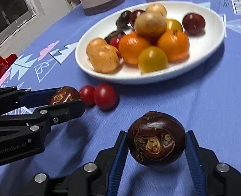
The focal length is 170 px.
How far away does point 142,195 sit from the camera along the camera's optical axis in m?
0.14

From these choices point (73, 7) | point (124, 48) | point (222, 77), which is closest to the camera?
point (222, 77)

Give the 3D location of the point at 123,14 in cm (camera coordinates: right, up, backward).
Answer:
(-0.1, 17.3, -32.4)

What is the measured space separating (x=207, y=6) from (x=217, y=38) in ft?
0.73

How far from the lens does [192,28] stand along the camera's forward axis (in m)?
0.24

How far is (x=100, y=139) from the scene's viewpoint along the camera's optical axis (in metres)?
0.19

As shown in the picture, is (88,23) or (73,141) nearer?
(73,141)

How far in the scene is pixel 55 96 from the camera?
0.596ft

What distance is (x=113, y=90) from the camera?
210 millimetres

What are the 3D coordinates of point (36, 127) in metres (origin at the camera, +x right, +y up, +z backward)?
(-0.062, -0.021, -0.111)

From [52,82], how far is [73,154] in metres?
0.17

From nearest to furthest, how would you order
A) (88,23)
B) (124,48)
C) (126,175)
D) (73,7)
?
(126,175) → (124,48) → (88,23) → (73,7)

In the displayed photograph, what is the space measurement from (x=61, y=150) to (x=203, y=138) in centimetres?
16.7

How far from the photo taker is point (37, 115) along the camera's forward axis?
129 millimetres

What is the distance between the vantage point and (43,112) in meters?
0.14

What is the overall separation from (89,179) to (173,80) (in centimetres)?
17.5

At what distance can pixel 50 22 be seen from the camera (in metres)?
1.38

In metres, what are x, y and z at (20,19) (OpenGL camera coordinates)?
(-0.939, 0.677, -1.219)

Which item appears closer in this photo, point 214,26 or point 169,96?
point 169,96

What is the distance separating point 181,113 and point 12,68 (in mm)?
512

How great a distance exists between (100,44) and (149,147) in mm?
188

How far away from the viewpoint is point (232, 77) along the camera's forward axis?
0.597ft

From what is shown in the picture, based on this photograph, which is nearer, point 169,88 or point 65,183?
point 65,183
